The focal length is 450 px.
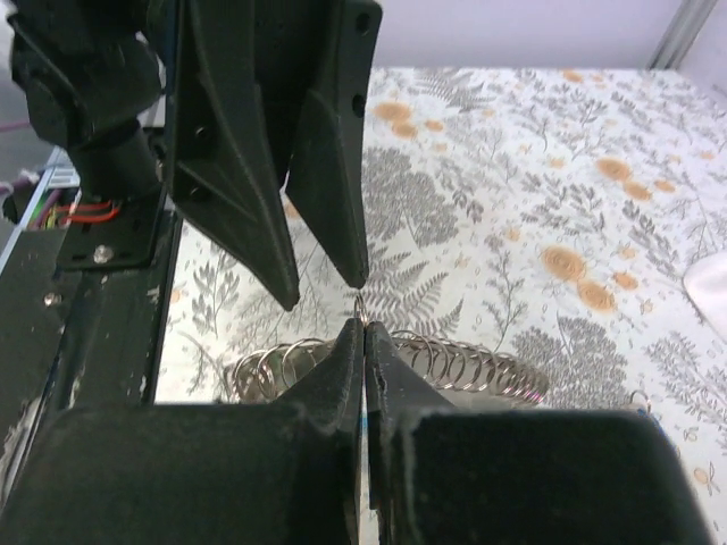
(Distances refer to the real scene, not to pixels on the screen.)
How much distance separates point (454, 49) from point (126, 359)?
2.020ft

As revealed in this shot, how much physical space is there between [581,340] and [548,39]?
54.1 centimetres

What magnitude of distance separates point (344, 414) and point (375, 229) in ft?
1.11

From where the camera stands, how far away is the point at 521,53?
684 mm

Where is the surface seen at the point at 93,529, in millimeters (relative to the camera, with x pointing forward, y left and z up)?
(29, 18, -17)

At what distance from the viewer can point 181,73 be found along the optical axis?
0.517 ft

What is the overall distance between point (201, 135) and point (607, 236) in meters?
0.38

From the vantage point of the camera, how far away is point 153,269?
0.36m

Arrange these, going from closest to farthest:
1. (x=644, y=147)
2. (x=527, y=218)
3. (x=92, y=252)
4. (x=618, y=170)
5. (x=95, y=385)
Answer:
(x=95, y=385) < (x=92, y=252) < (x=527, y=218) < (x=618, y=170) < (x=644, y=147)

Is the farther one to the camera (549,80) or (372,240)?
(549,80)

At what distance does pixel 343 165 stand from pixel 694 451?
298mm

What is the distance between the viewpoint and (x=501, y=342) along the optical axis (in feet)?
1.11

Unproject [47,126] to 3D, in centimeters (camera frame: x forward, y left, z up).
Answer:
(31.7, 23.1, 10.9)

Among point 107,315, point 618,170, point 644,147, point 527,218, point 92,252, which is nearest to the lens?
point 107,315

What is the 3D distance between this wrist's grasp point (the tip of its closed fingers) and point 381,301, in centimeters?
20.5

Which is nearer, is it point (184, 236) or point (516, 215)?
point (184, 236)

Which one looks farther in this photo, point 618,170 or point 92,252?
point 618,170

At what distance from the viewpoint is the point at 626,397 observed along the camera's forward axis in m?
0.31

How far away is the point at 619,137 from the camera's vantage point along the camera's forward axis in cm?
54.2

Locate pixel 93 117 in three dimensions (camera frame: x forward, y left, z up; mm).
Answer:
(304, 189, 111)

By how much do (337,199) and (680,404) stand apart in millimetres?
292

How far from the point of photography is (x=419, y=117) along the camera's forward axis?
0.54 metres

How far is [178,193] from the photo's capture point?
19.3 centimetres

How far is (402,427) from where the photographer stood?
3.7 cm

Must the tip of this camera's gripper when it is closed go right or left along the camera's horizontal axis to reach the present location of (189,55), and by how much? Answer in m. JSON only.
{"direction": "left", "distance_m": 0.062}

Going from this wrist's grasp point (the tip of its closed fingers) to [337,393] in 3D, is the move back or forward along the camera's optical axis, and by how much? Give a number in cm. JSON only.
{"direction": "back", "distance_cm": 6.3}

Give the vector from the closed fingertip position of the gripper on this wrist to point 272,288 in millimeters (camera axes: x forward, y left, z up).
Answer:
(31, 38, 14)
